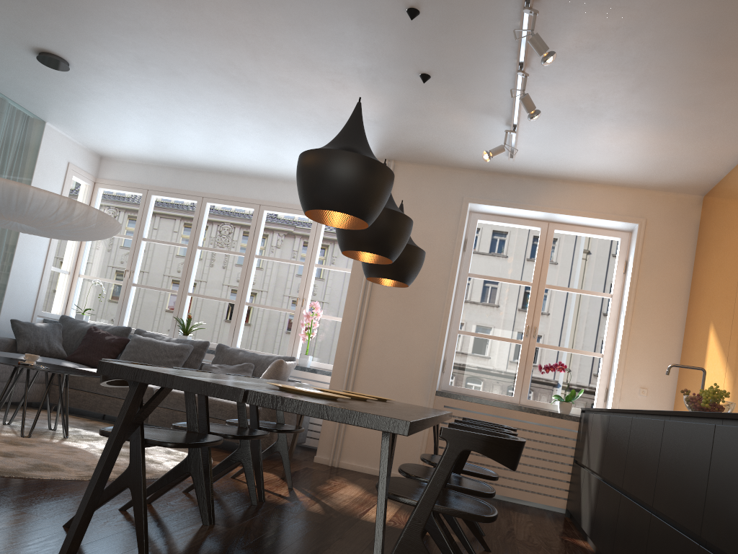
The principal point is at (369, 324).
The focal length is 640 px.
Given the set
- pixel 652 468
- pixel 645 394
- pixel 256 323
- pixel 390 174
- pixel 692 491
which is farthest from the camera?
pixel 256 323

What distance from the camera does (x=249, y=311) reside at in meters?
63.6

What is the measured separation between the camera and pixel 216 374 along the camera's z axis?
2967mm

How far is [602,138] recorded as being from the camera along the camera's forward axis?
456 cm

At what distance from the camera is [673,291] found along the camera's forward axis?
5246mm

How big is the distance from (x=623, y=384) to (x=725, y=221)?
1460 mm

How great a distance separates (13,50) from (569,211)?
4.66m

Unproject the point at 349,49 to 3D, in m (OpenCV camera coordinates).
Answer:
(-0.12, -1.72, 3.98)

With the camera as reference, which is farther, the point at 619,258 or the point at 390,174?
the point at 619,258

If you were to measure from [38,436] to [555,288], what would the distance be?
14.0 ft

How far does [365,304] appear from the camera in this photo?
5665 mm

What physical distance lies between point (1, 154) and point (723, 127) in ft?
20.0

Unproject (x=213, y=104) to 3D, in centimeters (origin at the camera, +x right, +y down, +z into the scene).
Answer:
(-128, -182, 527)

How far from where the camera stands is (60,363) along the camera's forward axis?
5801 mm

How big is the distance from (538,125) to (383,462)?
3.32 meters

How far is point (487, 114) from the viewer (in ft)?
14.8

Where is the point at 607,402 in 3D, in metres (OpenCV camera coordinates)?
(2.02, 0.66, 5.39)

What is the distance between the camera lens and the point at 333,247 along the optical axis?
62695 millimetres

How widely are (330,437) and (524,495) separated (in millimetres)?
1711

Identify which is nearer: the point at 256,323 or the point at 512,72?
the point at 512,72

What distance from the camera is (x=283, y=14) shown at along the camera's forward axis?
3.73 metres

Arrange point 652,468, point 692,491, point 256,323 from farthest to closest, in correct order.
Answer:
point 256,323
point 652,468
point 692,491

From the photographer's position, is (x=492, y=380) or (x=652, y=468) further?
(x=492, y=380)
